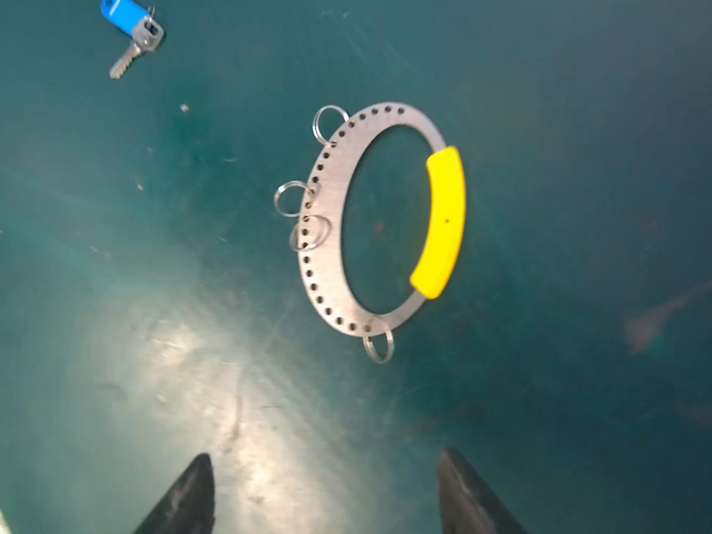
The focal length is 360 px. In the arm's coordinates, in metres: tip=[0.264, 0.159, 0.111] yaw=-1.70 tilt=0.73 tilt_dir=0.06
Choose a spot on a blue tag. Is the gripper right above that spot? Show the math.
Blue tag: pixel (122, 10)
Going straight down, the gripper lands at: (346, 415)
Error right in the picture ≈ -0.178 m
Error up in the picture ≈ 0.289 m
Picture right, in the arm's axes = (cos(yaw), sin(yaw)) = (cos(-1.70), sin(-1.70)) = (-0.129, -0.992)
Picture up, in the arm's axes = (-sin(yaw), cos(yaw)) = (0.992, -0.129)
Move = error right × picture right + error up × picture up = -0.178 × (-0.129, -0.992) + 0.289 × (0.992, -0.129) = (0.310, 0.139) m
Target = tip + move = (0.264, 0.159) + (0.310, 0.139) = (0.574, 0.298) m
Distance to move = √(0.310² + 0.139²) = 0.340 m
Lined up (within 0.02 m)? 0.340 ≥ 0.02, so no
